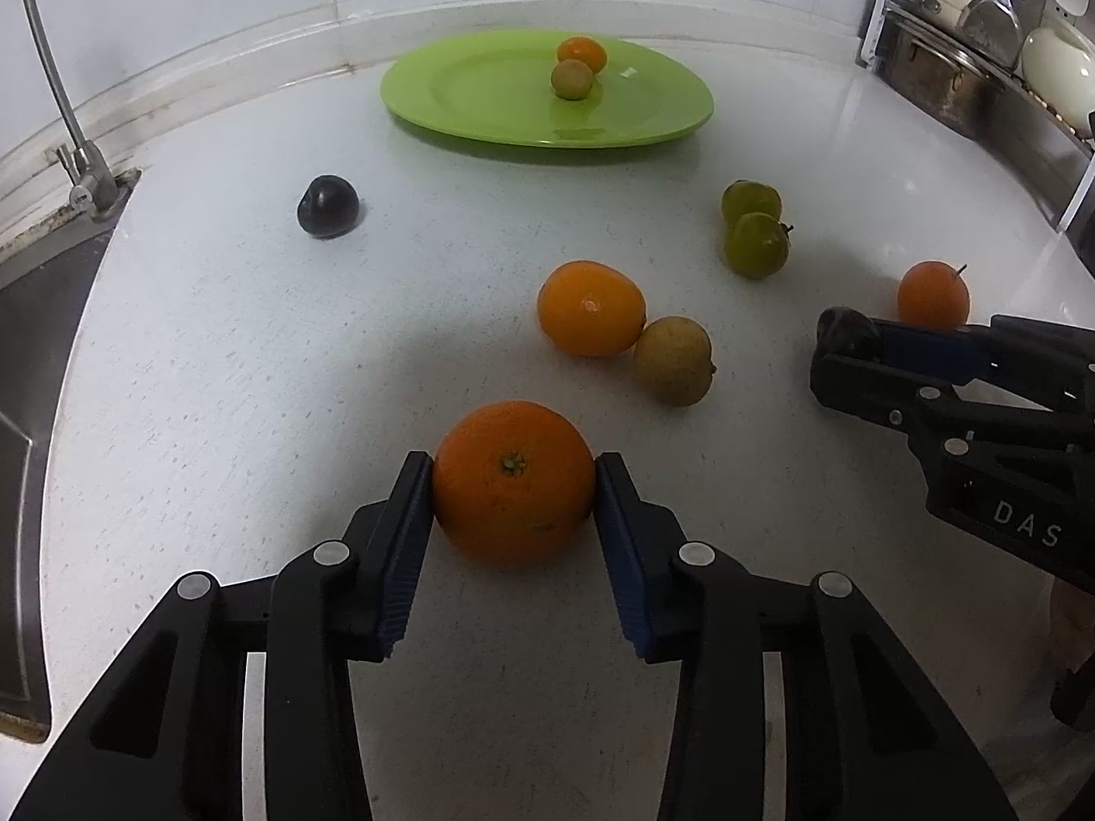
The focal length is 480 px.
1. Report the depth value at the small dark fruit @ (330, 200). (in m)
0.187
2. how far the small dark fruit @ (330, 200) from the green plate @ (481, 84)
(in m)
0.170
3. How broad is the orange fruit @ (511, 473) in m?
0.036
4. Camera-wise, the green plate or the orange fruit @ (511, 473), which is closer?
orange fruit
